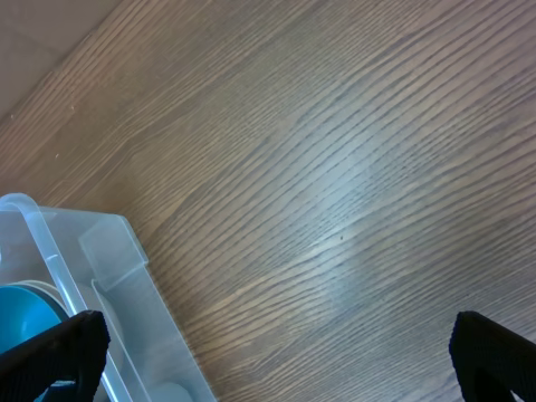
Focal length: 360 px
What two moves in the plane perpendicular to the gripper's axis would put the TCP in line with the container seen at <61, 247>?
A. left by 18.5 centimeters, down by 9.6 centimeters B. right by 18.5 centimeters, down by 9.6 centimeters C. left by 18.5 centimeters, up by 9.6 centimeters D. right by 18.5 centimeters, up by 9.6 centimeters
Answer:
A. left by 18.5 centimeters, down by 9.6 centimeters
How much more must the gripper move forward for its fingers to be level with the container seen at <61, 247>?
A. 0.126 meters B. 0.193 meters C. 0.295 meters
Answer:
B. 0.193 meters
